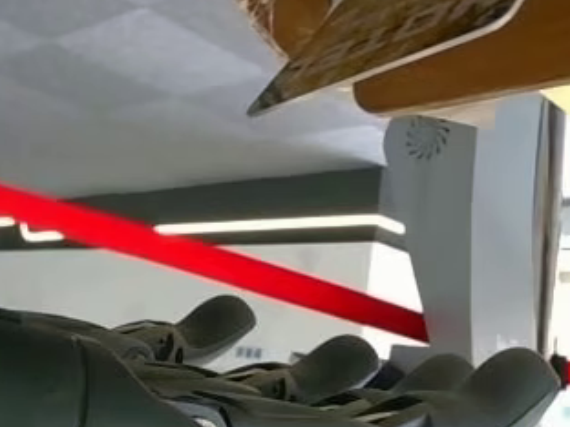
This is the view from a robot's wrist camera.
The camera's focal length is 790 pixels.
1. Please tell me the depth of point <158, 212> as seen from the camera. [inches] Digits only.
158.2
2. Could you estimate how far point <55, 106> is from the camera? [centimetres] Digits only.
297.0
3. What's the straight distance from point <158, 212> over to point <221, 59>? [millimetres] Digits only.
1776
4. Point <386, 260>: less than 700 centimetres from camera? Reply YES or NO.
YES.
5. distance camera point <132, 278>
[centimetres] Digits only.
407.0
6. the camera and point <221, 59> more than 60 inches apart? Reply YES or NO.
YES.
